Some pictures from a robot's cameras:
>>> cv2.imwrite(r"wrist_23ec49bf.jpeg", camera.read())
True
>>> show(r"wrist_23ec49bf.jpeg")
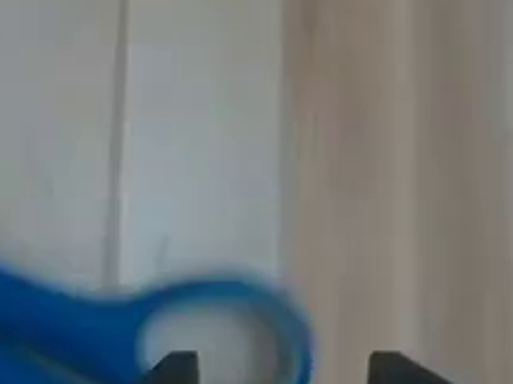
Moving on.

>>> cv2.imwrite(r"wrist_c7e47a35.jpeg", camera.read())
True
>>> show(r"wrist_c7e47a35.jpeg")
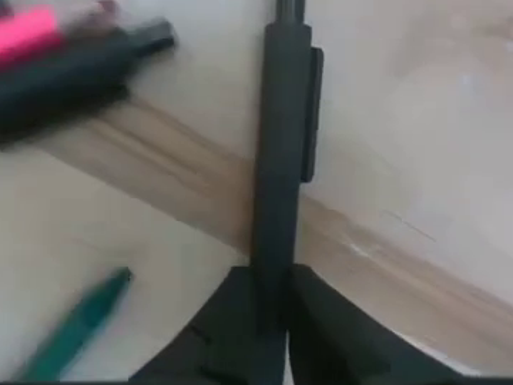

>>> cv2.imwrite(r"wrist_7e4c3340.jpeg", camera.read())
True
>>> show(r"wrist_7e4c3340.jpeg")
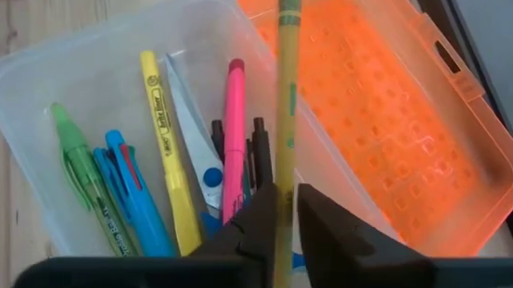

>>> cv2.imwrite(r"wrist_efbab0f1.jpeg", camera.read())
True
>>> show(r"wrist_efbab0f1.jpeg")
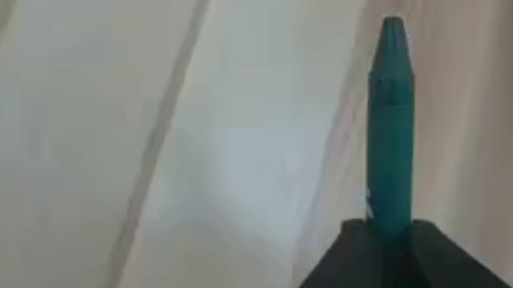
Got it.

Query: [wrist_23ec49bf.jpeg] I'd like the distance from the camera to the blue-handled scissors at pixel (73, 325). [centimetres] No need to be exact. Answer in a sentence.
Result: From the lens, the blue-handled scissors at pixel (73, 325) are about 17 cm away.
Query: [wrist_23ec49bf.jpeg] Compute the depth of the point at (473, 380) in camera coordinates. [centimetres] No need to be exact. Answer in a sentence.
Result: The point at (473, 380) has a depth from the camera of 23 cm.
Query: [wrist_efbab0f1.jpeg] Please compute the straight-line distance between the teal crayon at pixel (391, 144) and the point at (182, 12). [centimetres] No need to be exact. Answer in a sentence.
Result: A string stretched from the teal crayon at pixel (391, 144) to the point at (182, 12) would measure 8 cm.
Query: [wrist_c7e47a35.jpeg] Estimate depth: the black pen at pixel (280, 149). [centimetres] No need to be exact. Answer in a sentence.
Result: From the lens, the black pen at pixel (280, 149) is about 10 cm away.
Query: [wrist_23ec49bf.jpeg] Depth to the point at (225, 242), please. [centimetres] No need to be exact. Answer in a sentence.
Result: Along the camera's viewing axis, the point at (225, 242) is 20 cm out.
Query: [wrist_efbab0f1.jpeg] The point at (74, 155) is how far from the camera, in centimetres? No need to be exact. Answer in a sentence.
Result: The range from the camera to the point at (74, 155) is 15 cm.
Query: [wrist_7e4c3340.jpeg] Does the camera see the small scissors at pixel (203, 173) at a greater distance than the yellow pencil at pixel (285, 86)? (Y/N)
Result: Y
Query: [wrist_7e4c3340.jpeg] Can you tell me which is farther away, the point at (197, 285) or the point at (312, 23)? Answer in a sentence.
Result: Seen from the camera, of the point at (197, 285) and the point at (312, 23) the further one is the point at (312, 23).
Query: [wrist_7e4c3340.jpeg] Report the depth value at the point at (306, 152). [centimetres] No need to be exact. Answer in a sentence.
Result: The estimated depth of the point at (306, 152) from the camera is 19 cm.
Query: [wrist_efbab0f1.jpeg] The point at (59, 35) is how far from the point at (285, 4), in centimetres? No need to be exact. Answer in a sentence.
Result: The segment joining the point at (285, 4) and the point at (59, 35) has a length of 6 cm.
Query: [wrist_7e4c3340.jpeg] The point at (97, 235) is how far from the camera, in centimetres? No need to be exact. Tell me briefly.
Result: The point at (97, 235) is at a depth of 16 cm.
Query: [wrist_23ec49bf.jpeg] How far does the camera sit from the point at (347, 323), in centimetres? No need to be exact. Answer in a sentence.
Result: The distance from the camera to the point at (347, 323) is 21 cm.
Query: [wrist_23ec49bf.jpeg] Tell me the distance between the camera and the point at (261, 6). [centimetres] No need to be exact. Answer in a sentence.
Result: The point at (261, 6) lies at roughly 21 cm from the camera.
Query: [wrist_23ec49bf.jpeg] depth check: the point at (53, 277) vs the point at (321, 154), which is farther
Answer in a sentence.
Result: Of the point at (53, 277) and the point at (321, 154), the more distant from the viewpoint is the point at (321, 154).
